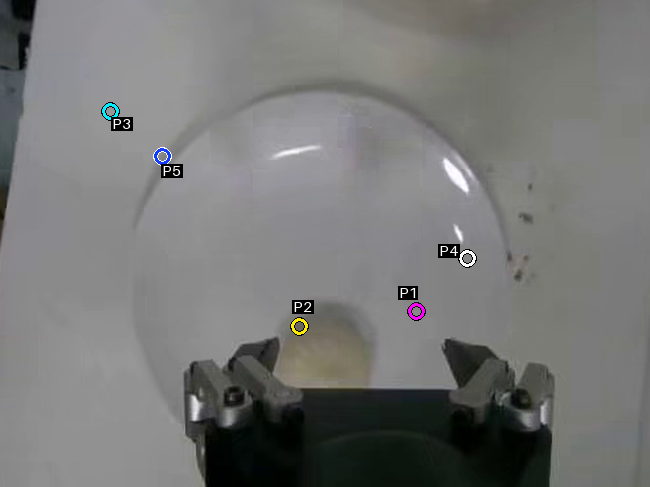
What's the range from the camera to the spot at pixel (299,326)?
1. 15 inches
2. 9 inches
1
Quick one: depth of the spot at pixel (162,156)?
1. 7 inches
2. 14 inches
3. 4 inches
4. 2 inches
2
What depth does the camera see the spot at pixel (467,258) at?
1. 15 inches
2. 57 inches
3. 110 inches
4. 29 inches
1
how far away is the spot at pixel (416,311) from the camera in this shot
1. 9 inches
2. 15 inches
2
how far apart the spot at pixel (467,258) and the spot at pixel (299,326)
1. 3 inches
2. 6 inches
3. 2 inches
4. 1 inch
2
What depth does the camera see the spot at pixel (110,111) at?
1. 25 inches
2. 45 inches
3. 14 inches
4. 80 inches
3
